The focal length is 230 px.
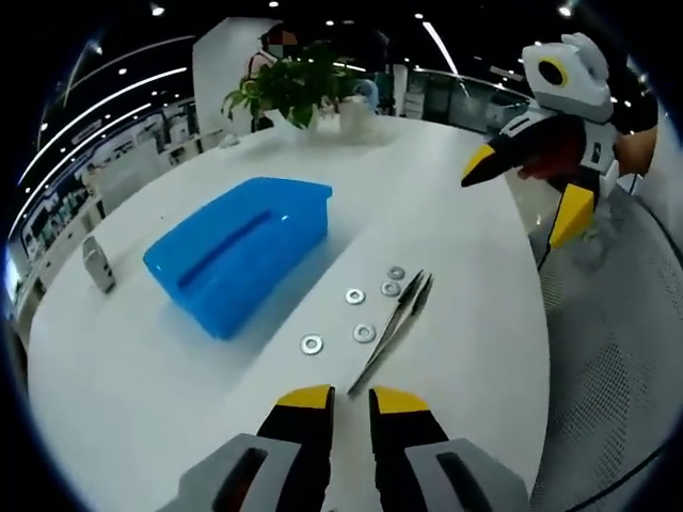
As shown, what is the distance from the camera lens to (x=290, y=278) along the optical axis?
0.652 ft

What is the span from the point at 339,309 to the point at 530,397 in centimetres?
17.2

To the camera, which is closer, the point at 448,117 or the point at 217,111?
the point at 217,111

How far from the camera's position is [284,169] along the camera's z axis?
41.2 cm

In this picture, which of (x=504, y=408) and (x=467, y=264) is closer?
(x=504, y=408)

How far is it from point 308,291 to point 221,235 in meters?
0.13

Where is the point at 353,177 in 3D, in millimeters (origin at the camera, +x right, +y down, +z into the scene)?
(0, -175, 364)

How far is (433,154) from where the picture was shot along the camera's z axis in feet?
1.69

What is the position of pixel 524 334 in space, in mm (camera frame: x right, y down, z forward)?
(151, 50, 152)

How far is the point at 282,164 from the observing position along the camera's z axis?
43.7 centimetres

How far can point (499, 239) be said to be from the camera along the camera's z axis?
0.25m

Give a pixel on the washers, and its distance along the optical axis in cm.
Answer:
(363, 334), 16.1 cm

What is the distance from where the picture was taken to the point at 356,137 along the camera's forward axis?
0.54 meters

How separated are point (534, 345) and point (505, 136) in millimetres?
192

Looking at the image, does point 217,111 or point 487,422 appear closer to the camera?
point 487,422

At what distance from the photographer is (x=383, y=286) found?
19.2 cm

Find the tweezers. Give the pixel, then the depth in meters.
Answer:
(394, 321), 0.168 meters

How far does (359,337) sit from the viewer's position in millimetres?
159

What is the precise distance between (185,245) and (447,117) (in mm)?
6199
